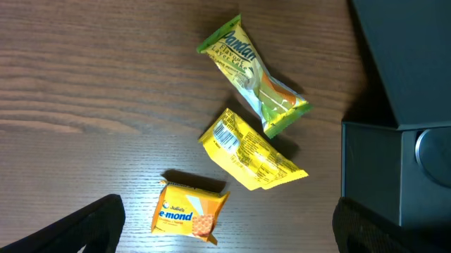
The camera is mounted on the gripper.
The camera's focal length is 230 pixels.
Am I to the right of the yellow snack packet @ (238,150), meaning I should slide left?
no
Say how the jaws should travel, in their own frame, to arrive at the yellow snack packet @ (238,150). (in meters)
0.012 right, then 0.048 down, then 0.122 forward
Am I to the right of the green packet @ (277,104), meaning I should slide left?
no
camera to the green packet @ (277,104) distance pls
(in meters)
0.222
